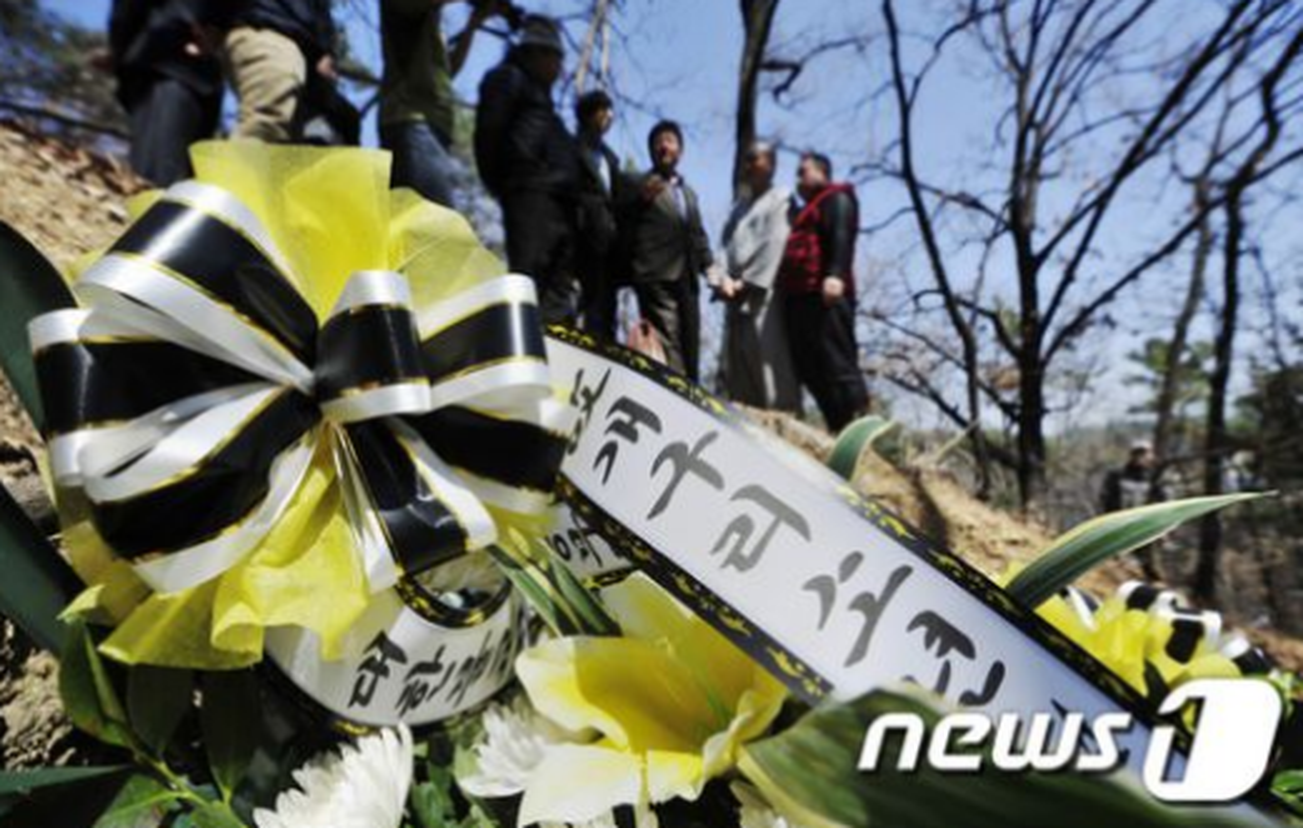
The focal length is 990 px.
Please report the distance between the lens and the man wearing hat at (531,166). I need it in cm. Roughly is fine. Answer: 480 cm.
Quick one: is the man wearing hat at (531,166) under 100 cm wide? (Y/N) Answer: Y.
